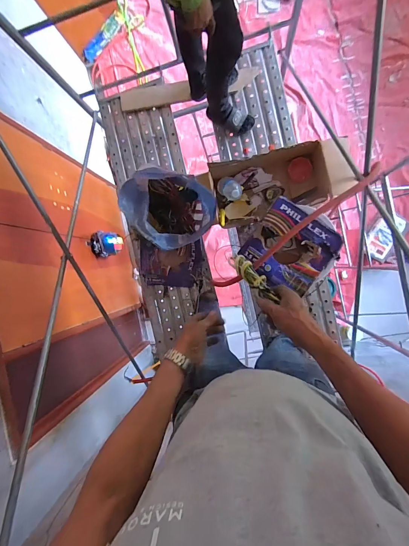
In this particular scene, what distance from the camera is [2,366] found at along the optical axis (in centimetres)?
160.6

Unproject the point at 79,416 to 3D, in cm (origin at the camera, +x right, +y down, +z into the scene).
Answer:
(-96.1, 110.6, 213.5)

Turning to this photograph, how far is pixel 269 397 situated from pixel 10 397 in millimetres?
1840

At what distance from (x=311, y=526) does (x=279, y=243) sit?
2.645 feet

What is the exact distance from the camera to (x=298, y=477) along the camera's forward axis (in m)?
0.254

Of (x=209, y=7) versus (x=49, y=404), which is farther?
(x=49, y=404)

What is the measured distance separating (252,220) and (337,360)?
96.6 cm

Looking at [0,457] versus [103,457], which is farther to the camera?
[0,457]

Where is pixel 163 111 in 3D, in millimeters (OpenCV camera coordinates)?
(-225, -878, 1513)

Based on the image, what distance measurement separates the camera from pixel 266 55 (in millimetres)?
1440

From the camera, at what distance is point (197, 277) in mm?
1439

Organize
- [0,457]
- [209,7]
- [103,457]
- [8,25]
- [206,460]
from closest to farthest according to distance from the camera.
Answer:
[206,460] < [103,457] < [209,7] < [8,25] < [0,457]

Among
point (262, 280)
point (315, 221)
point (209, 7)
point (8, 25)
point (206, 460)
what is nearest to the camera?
point (206, 460)

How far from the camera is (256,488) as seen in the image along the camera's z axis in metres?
0.249

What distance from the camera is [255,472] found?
26.4 cm

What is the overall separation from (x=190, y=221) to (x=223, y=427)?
96.0cm

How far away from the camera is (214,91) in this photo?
1210 millimetres

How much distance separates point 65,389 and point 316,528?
2.466 m

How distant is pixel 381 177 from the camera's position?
1.745 metres

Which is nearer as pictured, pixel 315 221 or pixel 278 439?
pixel 278 439

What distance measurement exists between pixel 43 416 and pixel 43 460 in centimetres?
26.4

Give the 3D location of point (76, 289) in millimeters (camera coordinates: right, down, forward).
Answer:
(-1132, 145, 2456)

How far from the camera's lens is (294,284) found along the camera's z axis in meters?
0.962
